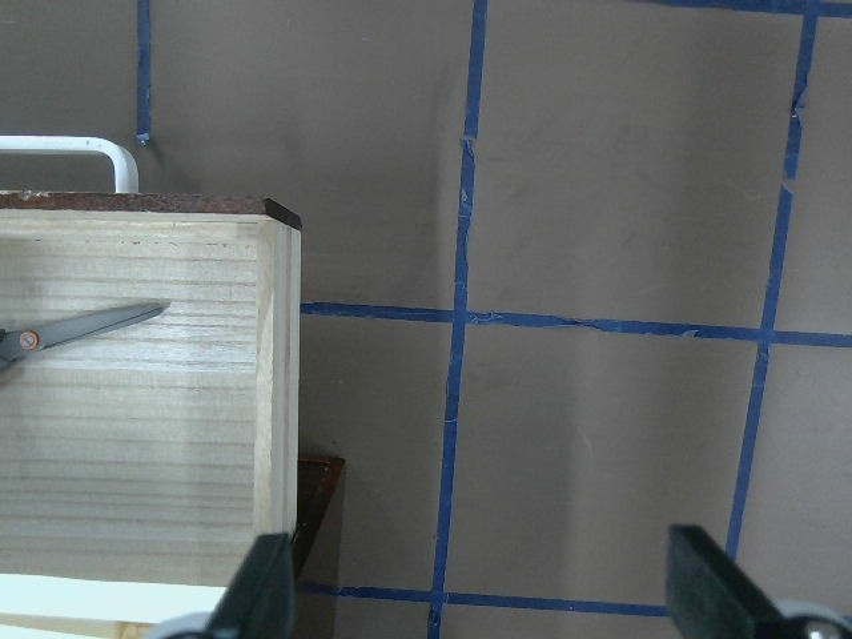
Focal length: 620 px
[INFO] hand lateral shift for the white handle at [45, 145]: Left 218 millimetres
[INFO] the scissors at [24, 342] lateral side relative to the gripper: Left
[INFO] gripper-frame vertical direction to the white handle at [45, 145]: Up
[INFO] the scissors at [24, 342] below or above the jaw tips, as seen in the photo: Above
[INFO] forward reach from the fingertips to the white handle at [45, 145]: 185 millimetres
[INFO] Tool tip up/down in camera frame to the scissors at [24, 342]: Up
